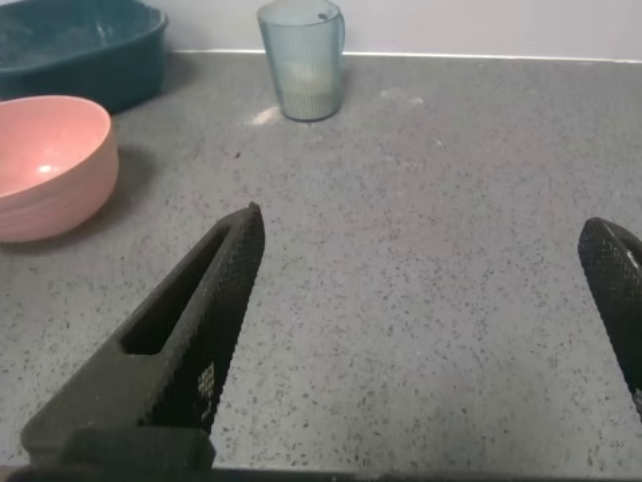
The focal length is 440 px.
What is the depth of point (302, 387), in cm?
27.5
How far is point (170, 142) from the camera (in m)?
0.463
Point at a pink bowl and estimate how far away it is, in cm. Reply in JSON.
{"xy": [38, 146], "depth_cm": 38.6}
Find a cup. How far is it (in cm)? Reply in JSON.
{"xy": [302, 27], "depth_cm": 41.3}
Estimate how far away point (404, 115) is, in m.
0.509
